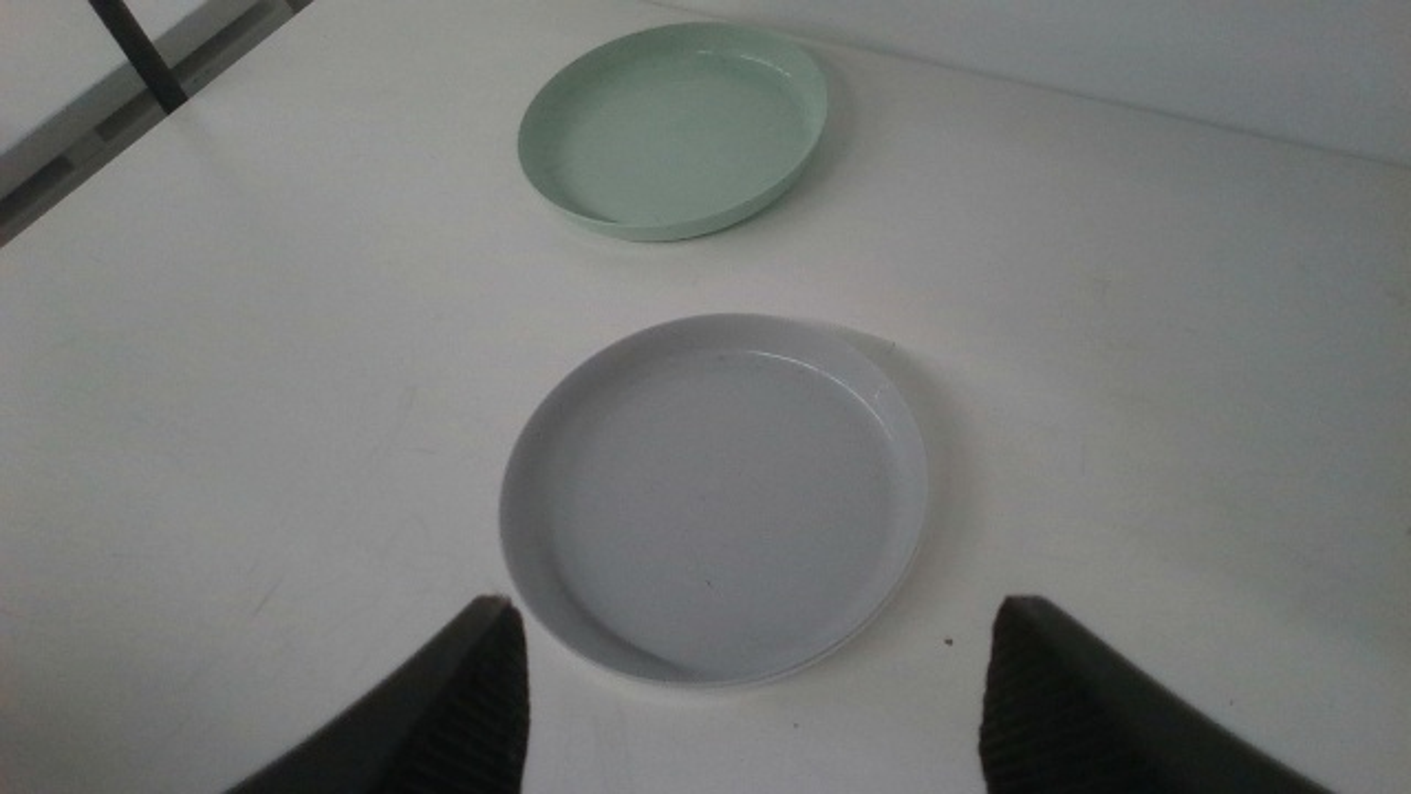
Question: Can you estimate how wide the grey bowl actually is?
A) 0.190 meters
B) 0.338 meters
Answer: A) 0.190 meters

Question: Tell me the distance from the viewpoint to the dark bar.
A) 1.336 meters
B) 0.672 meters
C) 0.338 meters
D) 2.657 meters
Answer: B) 0.672 meters

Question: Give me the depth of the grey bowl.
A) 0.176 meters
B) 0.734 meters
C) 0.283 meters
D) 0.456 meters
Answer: D) 0.456 meters

